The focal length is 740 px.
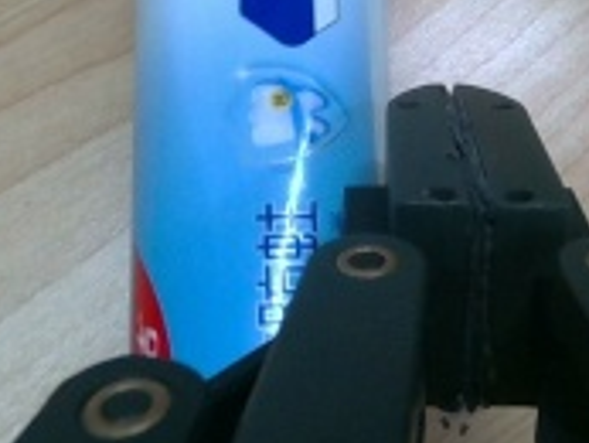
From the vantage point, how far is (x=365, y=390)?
0.06 m

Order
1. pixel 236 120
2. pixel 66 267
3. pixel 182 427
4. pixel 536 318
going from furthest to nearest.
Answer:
pixel 66 267 → pixel 236 120 → pixel 536 318 → pixel 182 427

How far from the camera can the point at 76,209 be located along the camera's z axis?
13.4cm

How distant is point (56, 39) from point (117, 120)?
20 mm

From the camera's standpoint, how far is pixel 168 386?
0.214 feet

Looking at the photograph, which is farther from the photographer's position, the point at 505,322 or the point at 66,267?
the point at 66,267

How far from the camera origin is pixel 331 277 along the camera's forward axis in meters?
0.07

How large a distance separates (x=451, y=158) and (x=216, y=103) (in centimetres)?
3.6

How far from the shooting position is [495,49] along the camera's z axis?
0.454ft

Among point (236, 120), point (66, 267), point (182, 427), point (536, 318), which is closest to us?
point (182, 427)

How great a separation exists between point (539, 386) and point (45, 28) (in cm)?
10.9

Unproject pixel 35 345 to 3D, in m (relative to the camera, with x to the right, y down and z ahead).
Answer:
(-0.041, 0.020, 0.129)

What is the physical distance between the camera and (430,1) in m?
0.14

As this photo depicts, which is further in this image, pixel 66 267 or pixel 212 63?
pixel 66 267

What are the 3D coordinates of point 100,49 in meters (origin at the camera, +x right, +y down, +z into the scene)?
(-0.035, -0.032, 0.141)

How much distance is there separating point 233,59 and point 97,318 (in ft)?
0.16

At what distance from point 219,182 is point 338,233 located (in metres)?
0.02

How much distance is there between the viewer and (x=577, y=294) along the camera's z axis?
6.9cm

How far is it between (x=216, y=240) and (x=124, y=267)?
31mm

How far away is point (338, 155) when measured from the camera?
0.10 meters

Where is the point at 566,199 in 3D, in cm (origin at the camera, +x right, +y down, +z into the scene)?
(3.2, -0.2, 8.2)

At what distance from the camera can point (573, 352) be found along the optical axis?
0.230 ft

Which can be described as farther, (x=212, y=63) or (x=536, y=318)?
(x=212, y=63)
